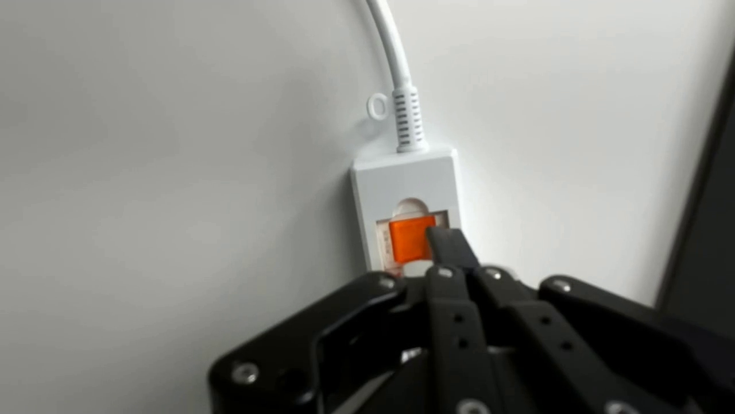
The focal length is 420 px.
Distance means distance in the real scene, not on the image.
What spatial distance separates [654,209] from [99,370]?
1.120 feet

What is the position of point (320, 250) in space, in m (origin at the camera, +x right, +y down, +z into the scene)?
(-0.029, 0.024, 0.241)

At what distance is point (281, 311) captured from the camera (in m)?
0.250

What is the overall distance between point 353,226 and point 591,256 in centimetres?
13.6

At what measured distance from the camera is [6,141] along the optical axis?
9.08 inches

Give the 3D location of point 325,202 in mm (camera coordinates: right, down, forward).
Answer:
(-25, -4, 234)

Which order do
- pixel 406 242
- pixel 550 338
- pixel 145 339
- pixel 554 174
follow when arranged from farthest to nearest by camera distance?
pixel 145 339
pixel 554 174
pixel 406 242
pixel 550 338

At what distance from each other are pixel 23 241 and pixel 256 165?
14.6 cm

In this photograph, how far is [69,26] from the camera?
217 mm

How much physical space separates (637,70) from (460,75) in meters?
0.090

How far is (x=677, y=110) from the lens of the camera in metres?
0.220

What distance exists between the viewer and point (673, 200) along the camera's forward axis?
231 millimetres

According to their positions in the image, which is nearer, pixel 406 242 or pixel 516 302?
pixel 516 302

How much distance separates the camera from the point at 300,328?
0.099 meters

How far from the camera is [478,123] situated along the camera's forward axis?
223mm

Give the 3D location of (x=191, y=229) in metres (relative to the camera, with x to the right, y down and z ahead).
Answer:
(-0.102, 0.011, 0.239)

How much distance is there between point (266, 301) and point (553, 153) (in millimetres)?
182

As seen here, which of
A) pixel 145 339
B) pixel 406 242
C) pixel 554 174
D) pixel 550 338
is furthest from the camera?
pixel 145 339

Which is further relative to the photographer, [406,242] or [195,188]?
[195,188]

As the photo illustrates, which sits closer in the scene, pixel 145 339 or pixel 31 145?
pixel 31 145

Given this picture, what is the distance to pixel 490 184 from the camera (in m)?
0.231

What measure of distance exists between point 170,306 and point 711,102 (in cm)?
31.8

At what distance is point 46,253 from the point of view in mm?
245
